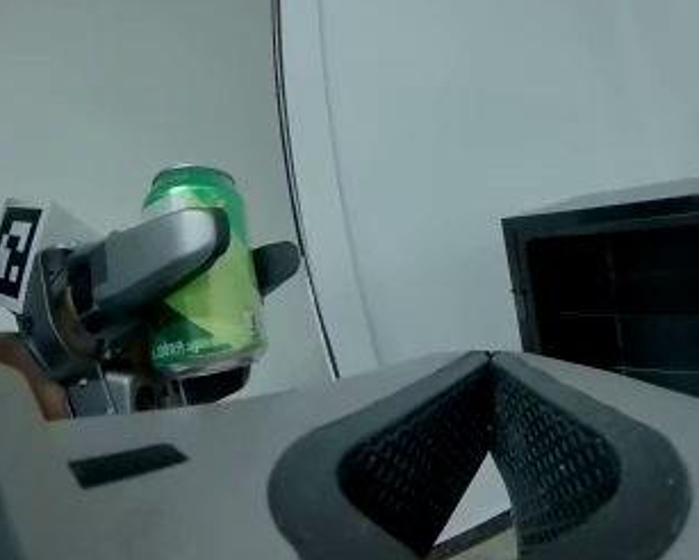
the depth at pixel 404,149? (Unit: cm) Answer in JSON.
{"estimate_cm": 80.7}
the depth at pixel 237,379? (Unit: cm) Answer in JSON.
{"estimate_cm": 24.6}
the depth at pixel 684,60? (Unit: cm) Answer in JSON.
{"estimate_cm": 51.4}
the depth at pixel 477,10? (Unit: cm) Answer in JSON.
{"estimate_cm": 74.5}
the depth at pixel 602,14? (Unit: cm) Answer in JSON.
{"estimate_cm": 69.2}
